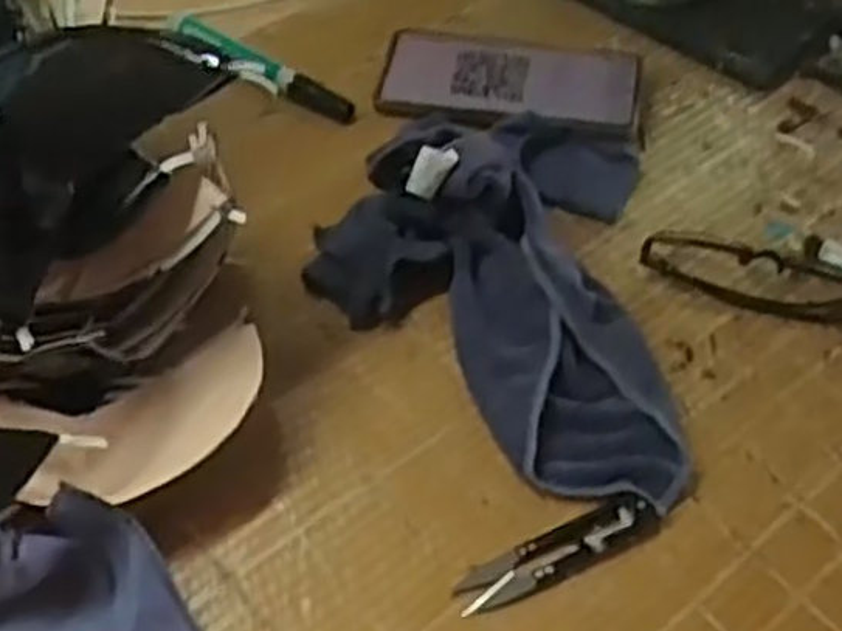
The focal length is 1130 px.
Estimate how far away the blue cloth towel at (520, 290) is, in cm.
60.1
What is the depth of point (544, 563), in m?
0.526
